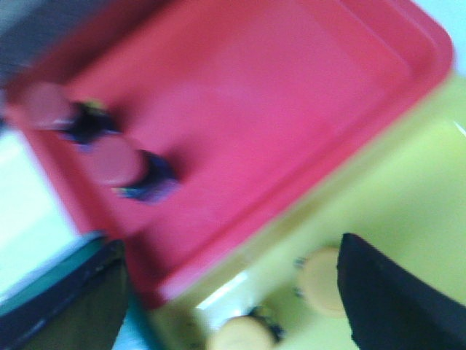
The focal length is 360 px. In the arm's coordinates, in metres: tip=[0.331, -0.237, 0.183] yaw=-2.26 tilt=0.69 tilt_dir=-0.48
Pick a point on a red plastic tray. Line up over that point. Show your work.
Red plastic tray: at (256, 95)
Spot straight below the gripper: (279, 274)
Error right in the image ≈ -0.009 m
Error up in the image ≈ 0.152 m
Image right, in the arm's axes = (cos(yaw), sin(yaw)) = (cos(-2.26), sin(-2.26)) = (-0.636, -0.772)
Image up, in the arm's axes = (-sin(yaw), cos(yaw)) = (0.772, -0.636)
Move = error right · image right + error up · image up = -0.009 · (-0.636, -0.772) + 0.152 · (0.772, -0.636) = (0.123, -0.090) m
Goal = tip + move = (0.331, -0.237) + (0.123, -0.090) = (0.454, -0.327) m
Length of the move = √(0.123² + (-0.090)²) = 0.152 m
Lined up before moving (within 0.02 m)? 0.152 ≥ 0.02, so no
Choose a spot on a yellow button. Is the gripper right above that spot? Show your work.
Yellow button: at (243, 333)
Spot straight below the gripper: (279, 274)
Error right in the image ≈ -0.017 m
Error up in the image ≈ -0.033 m
Image right, in the arm's axes = (cos(yaw), sin(yaw)) = (cos(-2.26), sin(-2.26)) = (-0.636, -0.772)
Image up, in the arm's axes = (-sin(yaw), cos(yaw)) = (0.772, -0.636)
Move = error right · image right + error up · image up = -0.017 · (-0.636, -0.772) + (-0.033) · (0.772, -0.636) = (-0.015, 0.034) m
Goal = tip + move = (0.331, -0.237) + (-0.015, 0.034) = (0.316, -0.203) m
Length of the move = √((-0.015)² + 0.034²) = 0.037 m
Lined up (within 0.02 m)? 0.037 ≥ 0.02, so no
